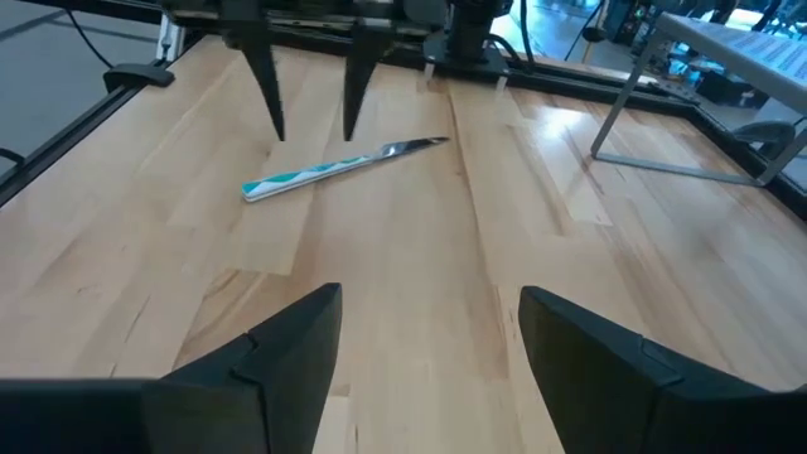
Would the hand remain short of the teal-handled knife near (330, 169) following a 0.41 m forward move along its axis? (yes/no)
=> no
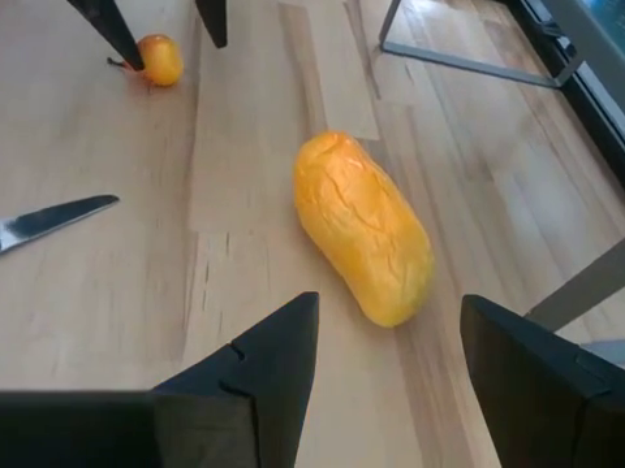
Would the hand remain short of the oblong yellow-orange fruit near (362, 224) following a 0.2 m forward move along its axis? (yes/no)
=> no
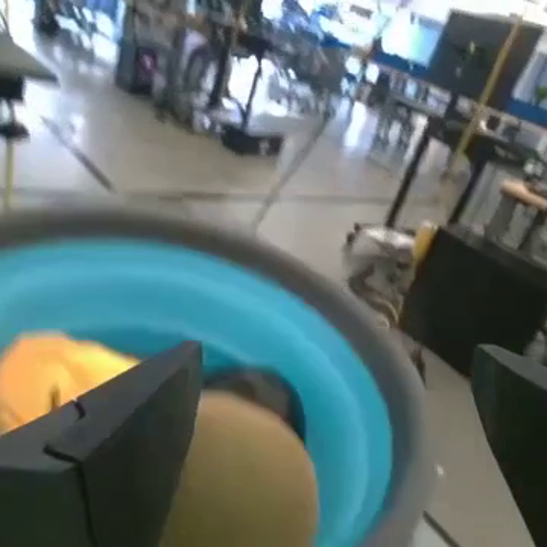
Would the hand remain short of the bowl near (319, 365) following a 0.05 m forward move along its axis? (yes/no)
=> yes
